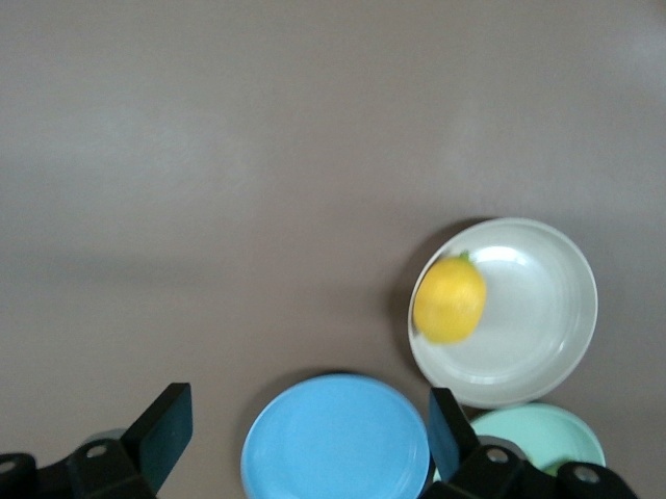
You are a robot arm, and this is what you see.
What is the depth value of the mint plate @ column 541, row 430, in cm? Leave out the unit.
45.6
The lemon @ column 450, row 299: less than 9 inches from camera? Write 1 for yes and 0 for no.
0
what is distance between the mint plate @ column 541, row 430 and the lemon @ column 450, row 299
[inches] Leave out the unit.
8.9
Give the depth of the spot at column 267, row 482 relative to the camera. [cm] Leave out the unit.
43.9
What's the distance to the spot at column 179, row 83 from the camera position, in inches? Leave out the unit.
14.8
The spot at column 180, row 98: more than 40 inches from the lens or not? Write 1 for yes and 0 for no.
0
